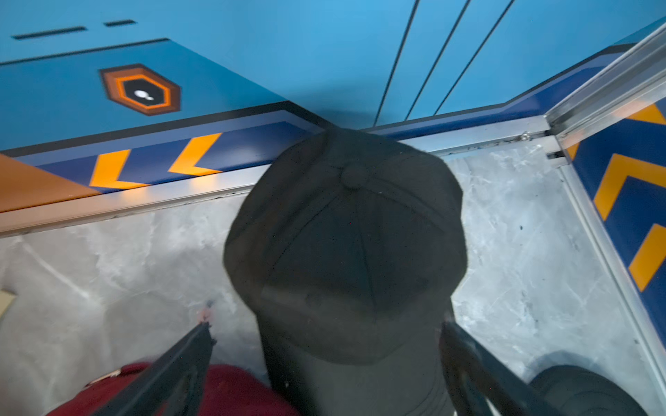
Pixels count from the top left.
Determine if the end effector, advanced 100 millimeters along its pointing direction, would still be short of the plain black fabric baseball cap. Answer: no
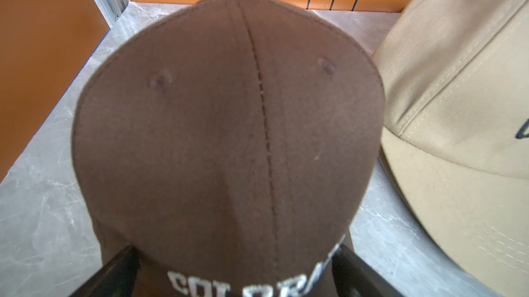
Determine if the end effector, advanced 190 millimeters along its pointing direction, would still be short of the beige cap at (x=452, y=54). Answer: no
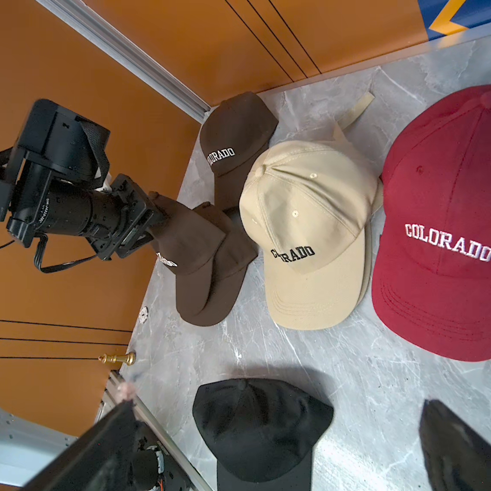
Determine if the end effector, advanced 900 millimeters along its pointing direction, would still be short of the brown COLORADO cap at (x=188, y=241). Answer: no
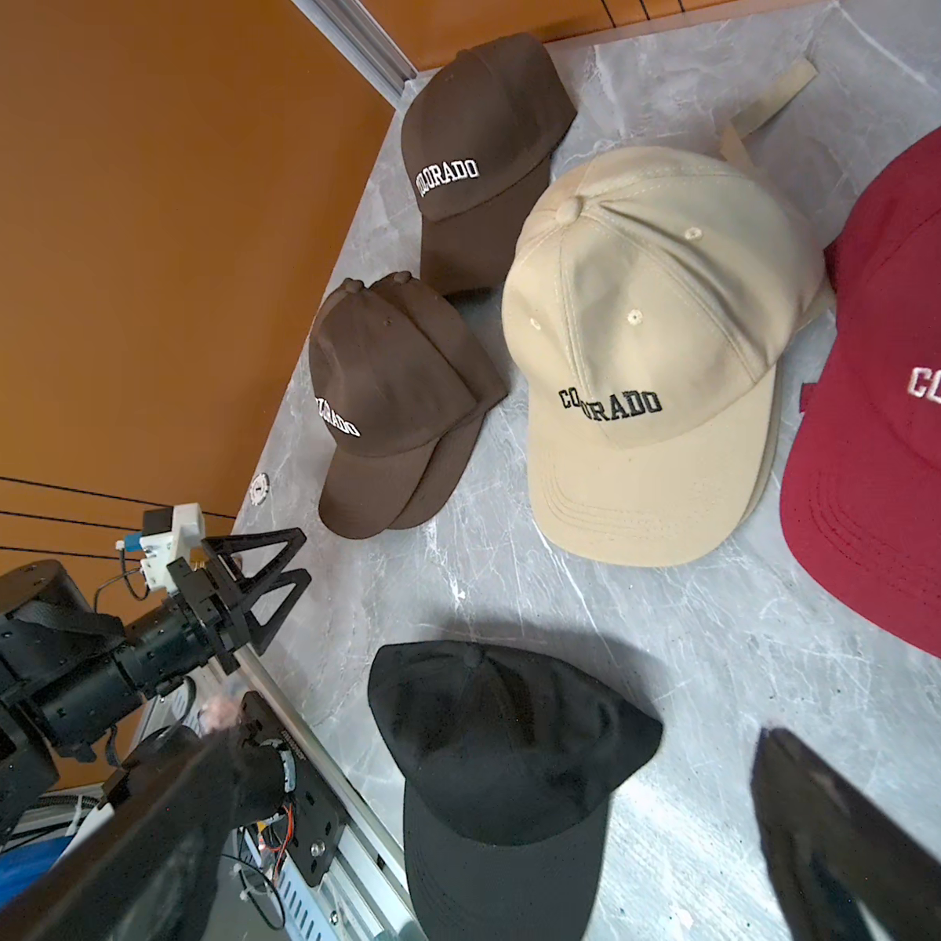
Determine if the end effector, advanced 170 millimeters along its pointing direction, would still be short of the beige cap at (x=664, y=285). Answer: yes
